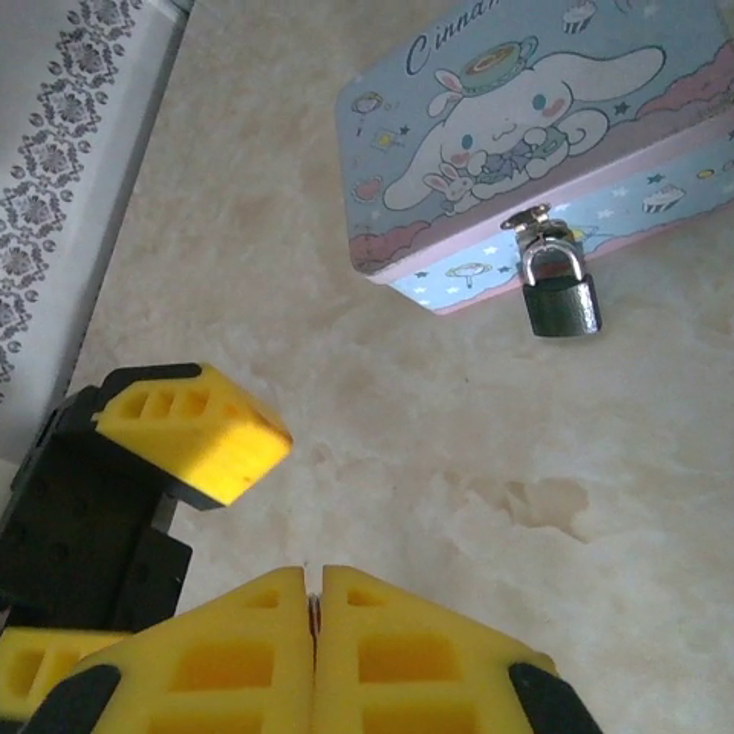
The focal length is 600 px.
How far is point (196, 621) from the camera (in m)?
0.073
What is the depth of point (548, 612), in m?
0.278
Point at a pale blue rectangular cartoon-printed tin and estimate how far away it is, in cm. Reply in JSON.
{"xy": [591, 107], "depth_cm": 24.3}
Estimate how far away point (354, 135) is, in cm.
33.2
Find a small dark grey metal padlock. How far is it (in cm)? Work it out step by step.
Location: (560, 298)
Edge pixels: (524, 281), (583, 265)
Apparent size = √((583 - 524)² + (281 - 265)²) = 61 px
Actual size ≈ 2.8 cm
Distance = focal length × actual size / apparent size = 600 × 2.8 / 61 = 27.5 cm
